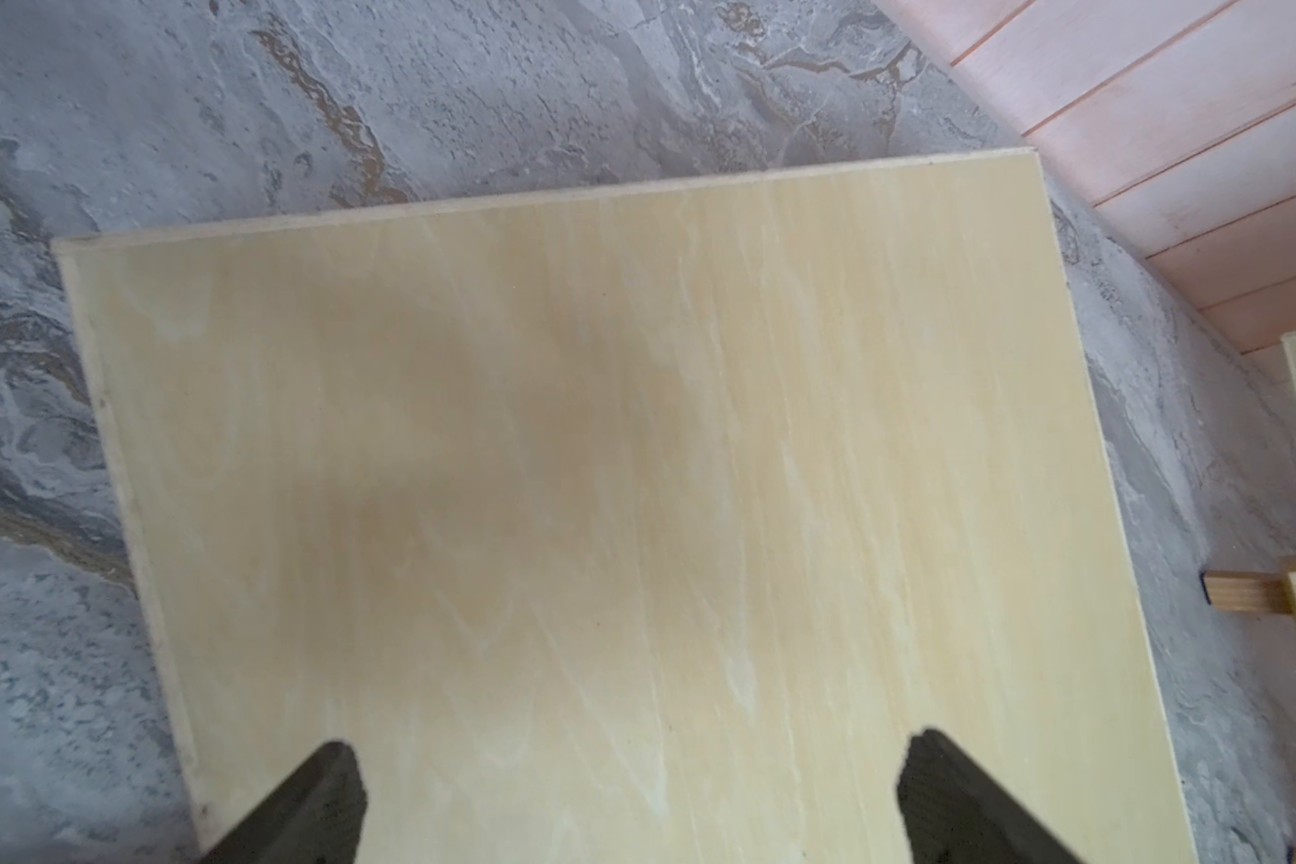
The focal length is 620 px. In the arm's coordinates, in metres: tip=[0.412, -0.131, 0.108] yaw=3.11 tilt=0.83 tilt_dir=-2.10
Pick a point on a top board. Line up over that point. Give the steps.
Top board: pixel (622, 499)
Where the gripper would land: (523, 693)
Error right in the picture ≈ 0.022 m
Error up in the picture ≈ 0.043 m
Picture right, in the arm's axes = (cos(yaw), sin(yaw)) = (cos(3.11), sin(3.11)) = (-1.000, 0.032)
Picture up, in the arm's axes = (-sin(yaw), cos(yaw)) = (-0.032, -1.000)
Move = error right × picture right + error up × picture up = 0.022 × (-1.000, 0.032) + 0.043 × (-0.032, -1.000) = (-0.023, -0.042) m
Target = tip + move = (0.412, -0.131) + (-0.023, -0.042) = (0.389, -0.173) m
Distance to move = √((-0.023)² + (-0.042)²) = 0.048 m
Lined up before moving (within 0.02 m)? 0.048 ≥ 0.02, so no
